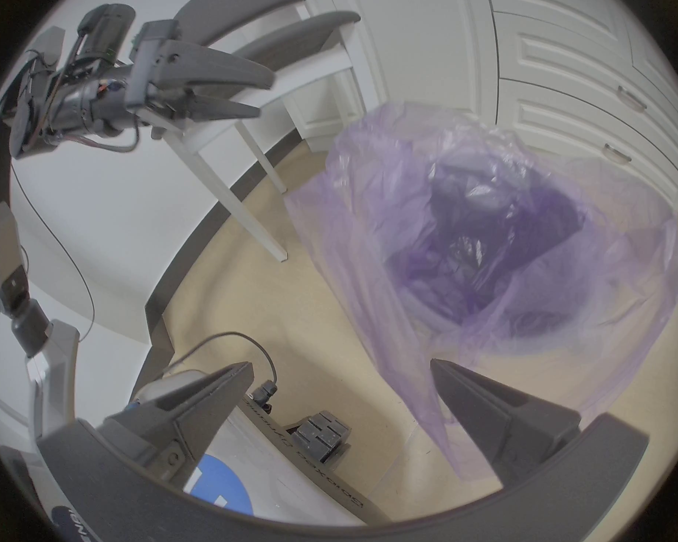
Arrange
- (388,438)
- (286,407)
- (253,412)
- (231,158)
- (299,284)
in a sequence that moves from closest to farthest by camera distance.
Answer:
(253,412)
(388,438)
(286,407)
(299,284)
(231,158)

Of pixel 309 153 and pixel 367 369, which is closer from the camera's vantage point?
pixel 367 369

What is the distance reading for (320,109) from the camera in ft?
2.02

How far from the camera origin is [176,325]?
59.3 centimetres

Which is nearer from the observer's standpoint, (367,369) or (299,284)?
(367,369)

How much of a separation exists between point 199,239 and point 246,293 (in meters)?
0.48

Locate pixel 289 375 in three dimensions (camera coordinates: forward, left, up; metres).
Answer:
(0.364, 0.102, -0.219)

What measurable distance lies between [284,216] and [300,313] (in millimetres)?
385

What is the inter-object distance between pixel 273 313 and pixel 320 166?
64.4cm

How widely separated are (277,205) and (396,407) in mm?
739

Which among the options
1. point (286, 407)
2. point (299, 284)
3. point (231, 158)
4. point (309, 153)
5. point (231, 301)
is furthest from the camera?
point (309, 153)

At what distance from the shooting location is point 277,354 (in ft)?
1.30

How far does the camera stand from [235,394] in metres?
0.07

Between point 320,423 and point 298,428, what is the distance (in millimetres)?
31

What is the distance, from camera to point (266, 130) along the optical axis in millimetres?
832

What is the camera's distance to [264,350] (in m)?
0.41

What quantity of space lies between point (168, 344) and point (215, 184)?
25.05 inches

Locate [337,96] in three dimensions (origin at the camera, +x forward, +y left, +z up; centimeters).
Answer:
(48.4, 0.3, 56.4)

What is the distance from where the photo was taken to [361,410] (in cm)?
29.0

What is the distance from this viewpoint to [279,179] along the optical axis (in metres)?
0.71

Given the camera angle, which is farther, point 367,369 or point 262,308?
point 262,308

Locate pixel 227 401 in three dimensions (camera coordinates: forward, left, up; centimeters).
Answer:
(6.3, 4.6, -5.4)

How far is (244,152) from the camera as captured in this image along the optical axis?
0.79 m
